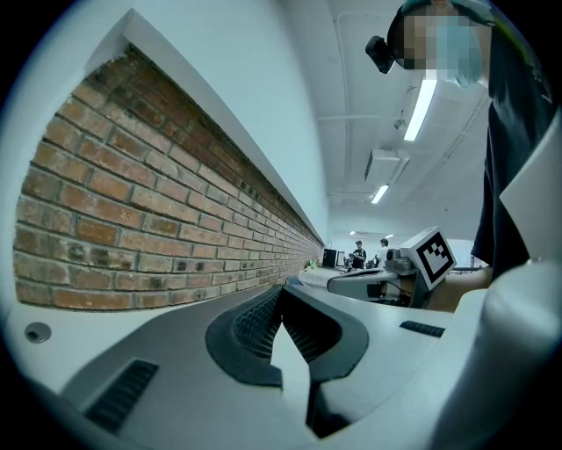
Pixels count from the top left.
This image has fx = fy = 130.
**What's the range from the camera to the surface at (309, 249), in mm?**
2591

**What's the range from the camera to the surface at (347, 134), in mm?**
2075

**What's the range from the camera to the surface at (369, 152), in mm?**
2382

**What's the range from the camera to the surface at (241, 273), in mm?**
701

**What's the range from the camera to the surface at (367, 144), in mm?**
2194

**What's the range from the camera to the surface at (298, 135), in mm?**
982

